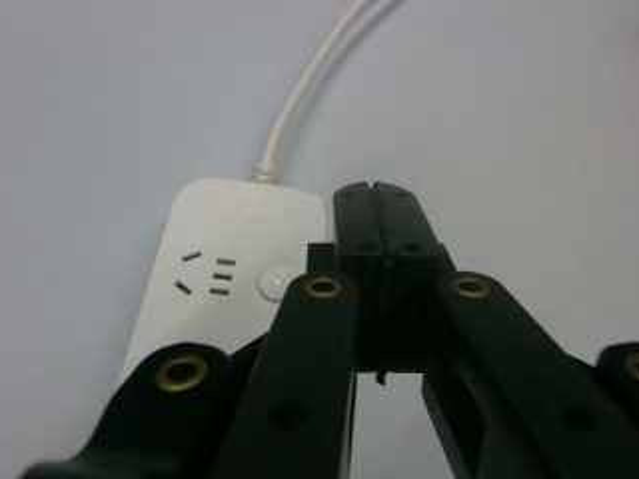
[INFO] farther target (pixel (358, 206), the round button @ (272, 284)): The round button @ (272, 284)
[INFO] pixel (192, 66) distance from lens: 0.264 m
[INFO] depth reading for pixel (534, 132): 0.254 m
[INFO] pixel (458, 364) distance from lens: 0.068 m
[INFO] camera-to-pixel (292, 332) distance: 0.067 m
